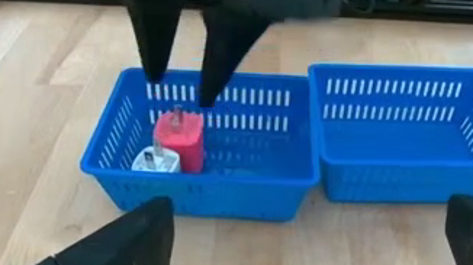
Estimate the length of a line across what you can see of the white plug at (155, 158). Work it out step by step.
Actual span ~ 2.9 cm
Opposite edges: (137, 157), (179, 160)
Span in the image = sqrt((179 - 137)**2 + (160 - 157)**2) = 42 px
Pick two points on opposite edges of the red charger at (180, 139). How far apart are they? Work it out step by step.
Actual span ~ 3.3 cm
Opposite edges: (155, 139), (202, 139)
Span in the image = 202 - 155 = 47 px
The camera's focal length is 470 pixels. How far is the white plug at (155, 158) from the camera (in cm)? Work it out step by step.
Depth = focal length * actual span / span in the image = 470 * 2.9 / 42 = 32.5 cm
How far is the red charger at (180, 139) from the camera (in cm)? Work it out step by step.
Depth = focal length * actual span / span in the image = 470 * 3.3 / 47 = 33.0 cm
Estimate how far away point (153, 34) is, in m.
0.312
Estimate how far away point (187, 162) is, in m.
0.345
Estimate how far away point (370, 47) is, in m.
0.513
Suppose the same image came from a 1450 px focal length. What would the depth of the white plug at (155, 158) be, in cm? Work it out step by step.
Depth = focal length * actual span / span in the image = 1450 * 2.9 / 42 = 100.1 cm
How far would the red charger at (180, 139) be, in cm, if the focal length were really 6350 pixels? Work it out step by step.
Depth = focal length * actual span / span in the image = 6350 * 3.3 / 47 = 445.9 cm
